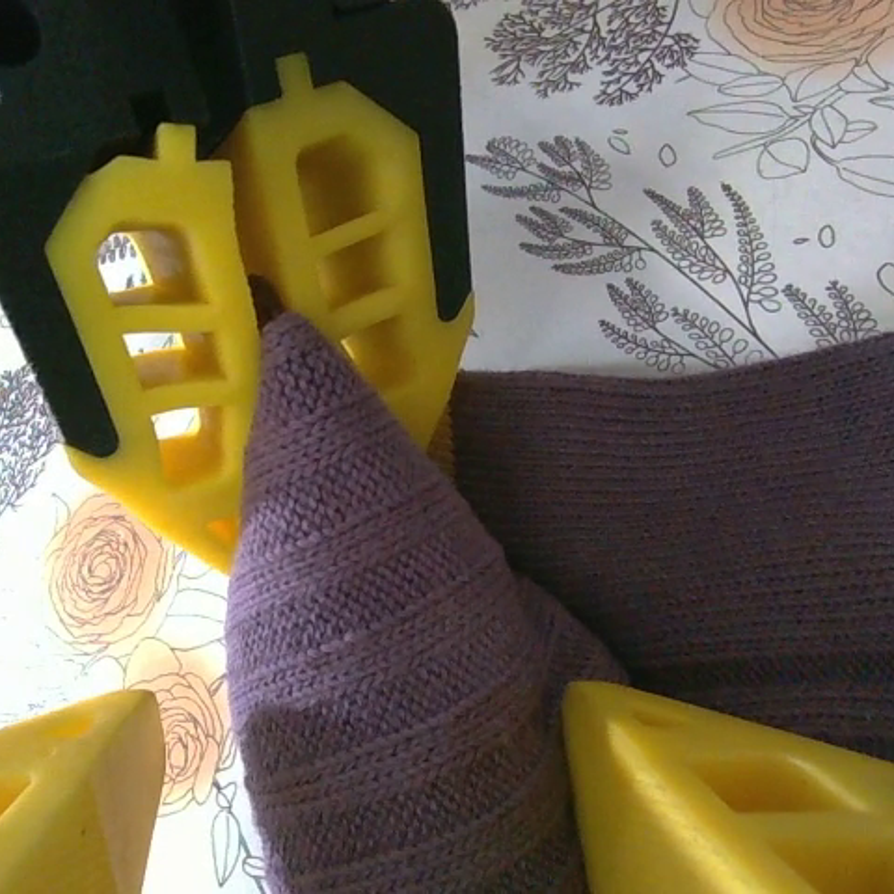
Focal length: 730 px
claw tip to the ribbed purple-tan sock seen at x=397, y=671 distance:
1.7 cm.
